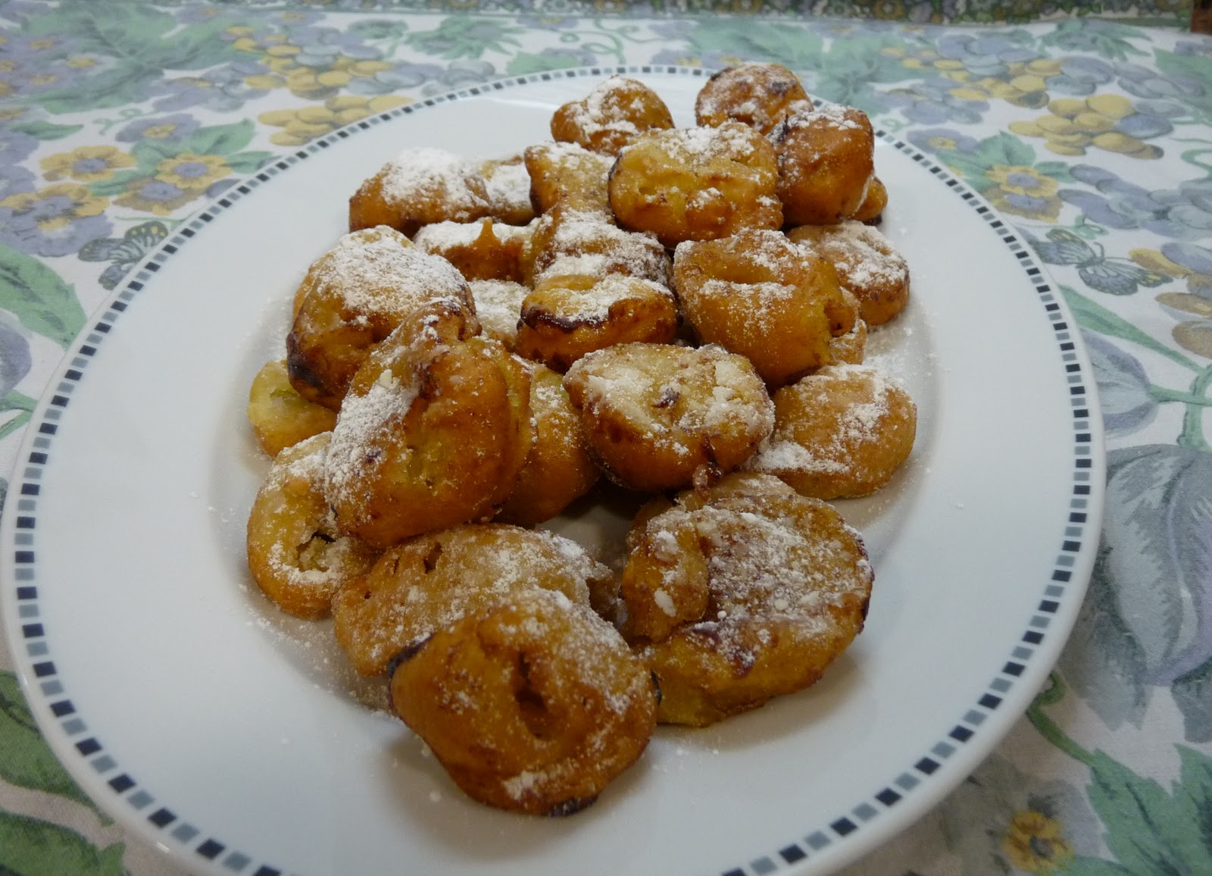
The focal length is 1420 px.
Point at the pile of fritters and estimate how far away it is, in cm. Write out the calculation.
Location: (576, 391)
Edges: (406, 718), (806, 94)
Apparent size = sqrt((806 - 406)^2 + (718 - 94)^2) = 741 px
Physical size ≈ 19.0 cm
Depth = focal length * physical size / apparent size = 1420 * 19.0 / 741 = 36.4 cm
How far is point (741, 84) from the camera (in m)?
0.468
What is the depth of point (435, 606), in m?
0.331
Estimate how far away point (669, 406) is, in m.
0.361
